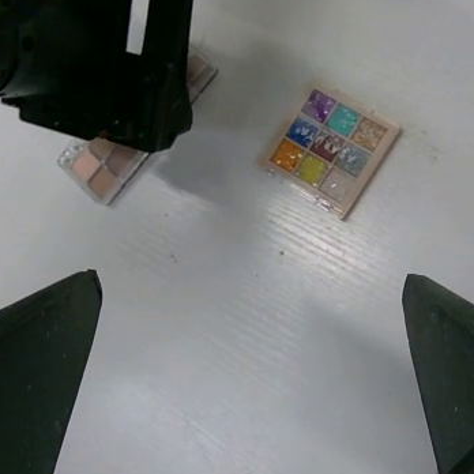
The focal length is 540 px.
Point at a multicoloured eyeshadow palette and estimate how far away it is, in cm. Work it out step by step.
Pixel: (331, 147)
Edge pixels: (302, 190), (356, 105)
Span in pixels = √((356 − 302)² + (190 − 105)²) = 101 px
Real span ≈ 6.5 cm
Depth = focal length × real span ÷ span in pixels = 540 × 6.5 ÷ 101 = 34.8 cm
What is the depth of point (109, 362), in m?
0.374
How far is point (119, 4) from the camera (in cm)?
25.7
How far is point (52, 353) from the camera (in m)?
0.119
